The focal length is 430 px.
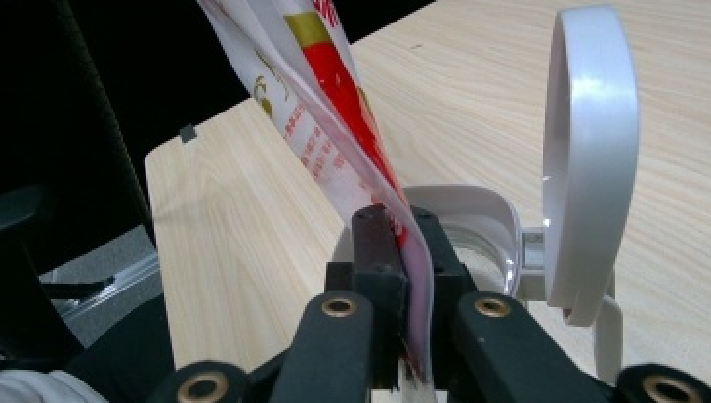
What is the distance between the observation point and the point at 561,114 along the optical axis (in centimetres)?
14.7

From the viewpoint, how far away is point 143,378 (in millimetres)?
380

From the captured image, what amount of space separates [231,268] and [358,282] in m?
0.294

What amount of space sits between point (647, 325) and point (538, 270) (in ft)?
0.389

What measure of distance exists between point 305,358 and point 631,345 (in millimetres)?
221

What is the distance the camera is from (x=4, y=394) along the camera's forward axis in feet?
0.973

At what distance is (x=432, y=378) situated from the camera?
0.260ft

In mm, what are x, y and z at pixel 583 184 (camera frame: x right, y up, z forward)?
(47, 3, 88)

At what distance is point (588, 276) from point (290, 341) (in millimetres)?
217

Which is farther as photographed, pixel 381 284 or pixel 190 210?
pixel 190 210

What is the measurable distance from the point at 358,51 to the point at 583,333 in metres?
0.486

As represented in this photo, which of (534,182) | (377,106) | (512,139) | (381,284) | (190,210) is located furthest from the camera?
(377,106)

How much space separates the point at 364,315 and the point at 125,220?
56.52 inches

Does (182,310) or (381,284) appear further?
(182,310)

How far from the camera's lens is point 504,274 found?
0.172 m

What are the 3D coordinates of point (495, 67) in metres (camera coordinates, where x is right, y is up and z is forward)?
(0.150, 0.143, 0.458)

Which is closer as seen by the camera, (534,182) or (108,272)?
(534,182)

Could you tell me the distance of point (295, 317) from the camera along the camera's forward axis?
293 millimetres

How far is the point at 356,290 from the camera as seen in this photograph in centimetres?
7.9

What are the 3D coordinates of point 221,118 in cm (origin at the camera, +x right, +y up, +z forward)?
(-18.3, 11.4, 58.3)

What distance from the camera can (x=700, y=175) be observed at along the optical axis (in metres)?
0.277

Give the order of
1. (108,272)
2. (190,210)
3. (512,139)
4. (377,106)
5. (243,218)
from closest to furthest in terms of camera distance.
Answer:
(512,139)
(243,218)
(190,210)
(377,106)
(108,272)

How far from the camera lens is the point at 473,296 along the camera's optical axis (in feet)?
0.245
